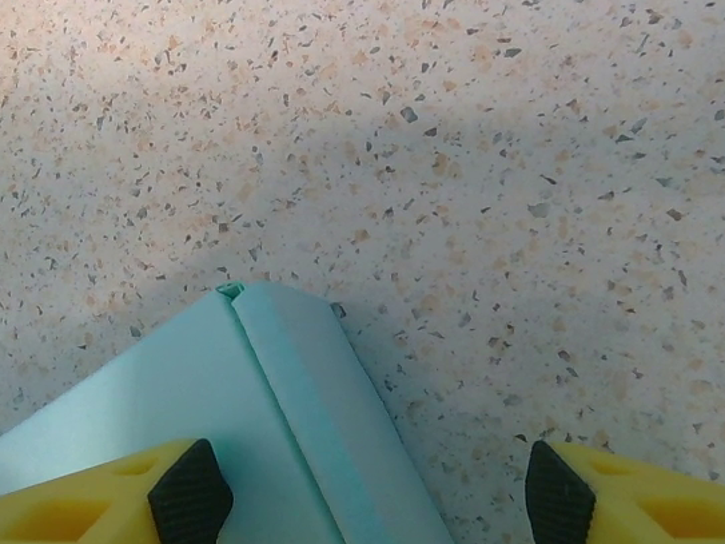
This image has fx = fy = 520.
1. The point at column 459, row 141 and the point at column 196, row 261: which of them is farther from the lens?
The point at column 196, row 261.
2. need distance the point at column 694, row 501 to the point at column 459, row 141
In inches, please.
3.5 inches.
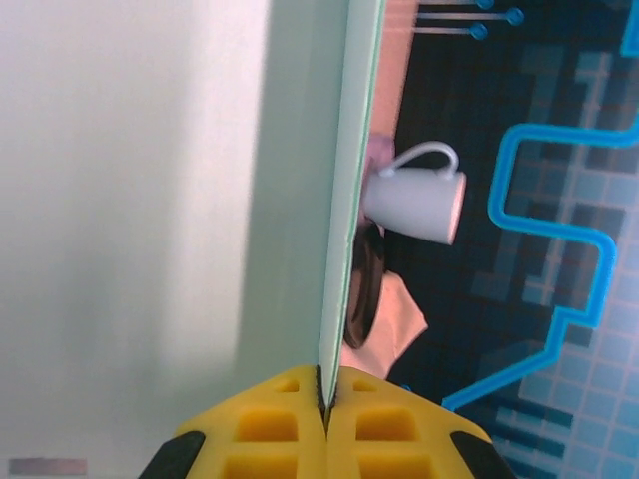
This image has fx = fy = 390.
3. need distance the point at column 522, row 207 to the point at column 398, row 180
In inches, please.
7.1 inches.
